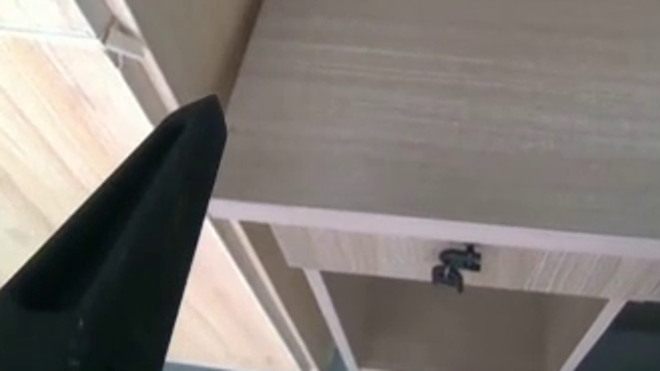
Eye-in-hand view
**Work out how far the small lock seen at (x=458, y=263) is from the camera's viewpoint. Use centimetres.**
Approx. 43.2 centimetres.

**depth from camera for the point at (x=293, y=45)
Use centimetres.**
Approx. 46.7 centimetres.

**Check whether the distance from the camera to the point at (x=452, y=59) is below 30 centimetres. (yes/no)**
No.

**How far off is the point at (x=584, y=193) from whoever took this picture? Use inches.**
Approx. 15.1 inches.

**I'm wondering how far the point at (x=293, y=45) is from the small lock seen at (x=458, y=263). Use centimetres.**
Approx. 18.9 centimetres.

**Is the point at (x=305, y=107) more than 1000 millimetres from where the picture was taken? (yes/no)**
No.

